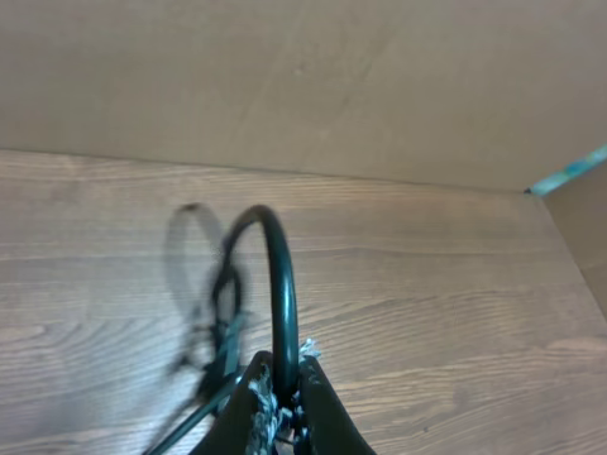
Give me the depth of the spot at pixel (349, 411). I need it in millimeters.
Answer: 599 millimeters
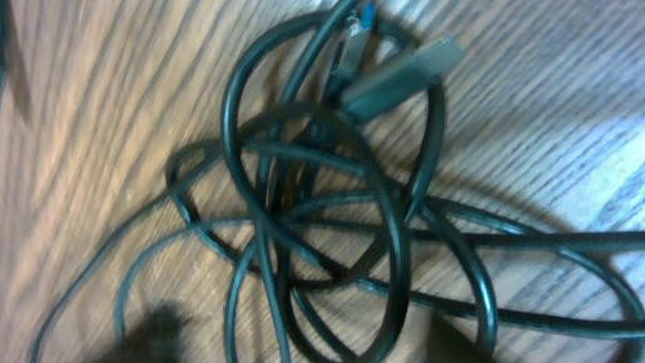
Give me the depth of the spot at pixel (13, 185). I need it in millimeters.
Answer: 189 millimeters
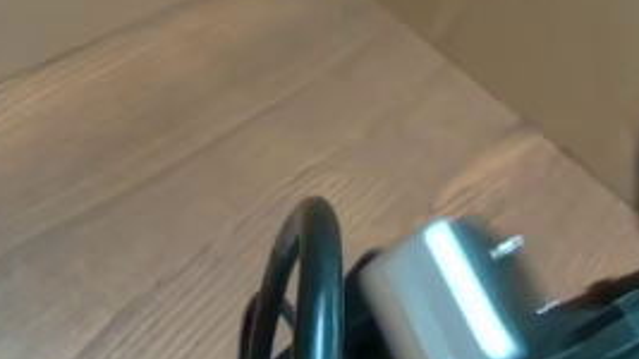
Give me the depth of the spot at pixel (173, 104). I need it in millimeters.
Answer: 835 millimeters
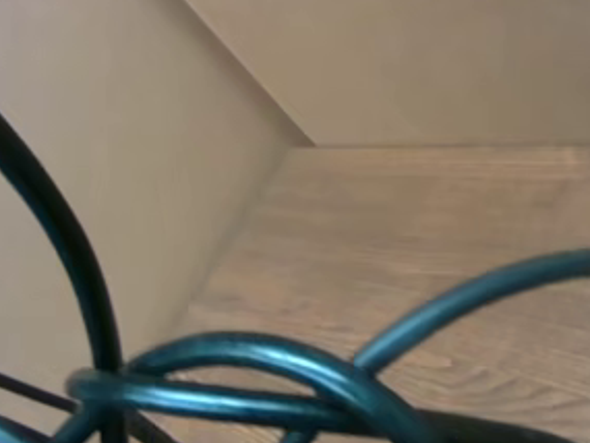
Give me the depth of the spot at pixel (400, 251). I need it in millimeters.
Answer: 749 millimeters
